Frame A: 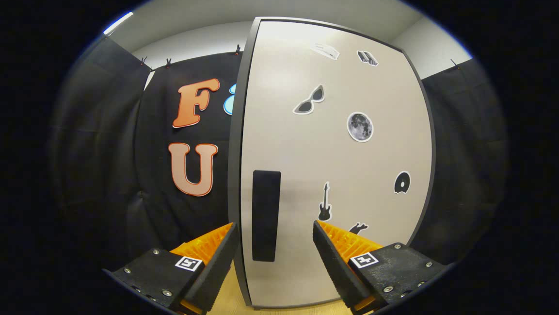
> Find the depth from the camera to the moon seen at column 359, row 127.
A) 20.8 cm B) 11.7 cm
A) 20.8 cm
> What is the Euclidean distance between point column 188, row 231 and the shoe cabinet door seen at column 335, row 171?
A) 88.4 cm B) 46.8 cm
A) 88.4 cm
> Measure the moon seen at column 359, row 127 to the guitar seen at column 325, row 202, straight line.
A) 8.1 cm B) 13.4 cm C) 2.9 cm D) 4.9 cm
B) 13.4 cm
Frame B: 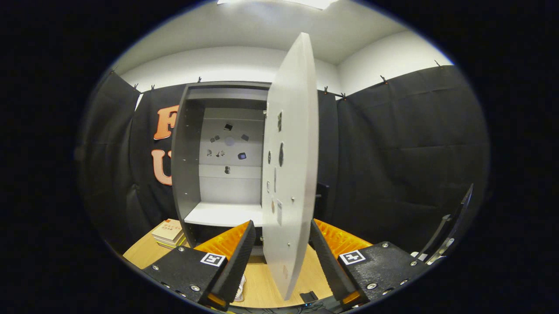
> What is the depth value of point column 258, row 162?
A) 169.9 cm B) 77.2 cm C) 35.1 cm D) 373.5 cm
B) 77.2 cm
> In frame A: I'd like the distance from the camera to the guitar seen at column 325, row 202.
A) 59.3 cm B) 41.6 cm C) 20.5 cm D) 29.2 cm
C) 20.5 cm
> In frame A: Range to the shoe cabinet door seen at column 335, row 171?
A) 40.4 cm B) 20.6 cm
B) 20.6 cm
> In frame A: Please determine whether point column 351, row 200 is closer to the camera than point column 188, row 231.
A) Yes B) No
A) Yes
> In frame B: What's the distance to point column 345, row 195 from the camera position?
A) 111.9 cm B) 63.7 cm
A) 111.9 cm
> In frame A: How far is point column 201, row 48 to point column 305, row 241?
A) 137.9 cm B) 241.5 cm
A) 137.9 cm
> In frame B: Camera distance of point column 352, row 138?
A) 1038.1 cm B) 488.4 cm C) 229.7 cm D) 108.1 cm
D) 108.1 cm
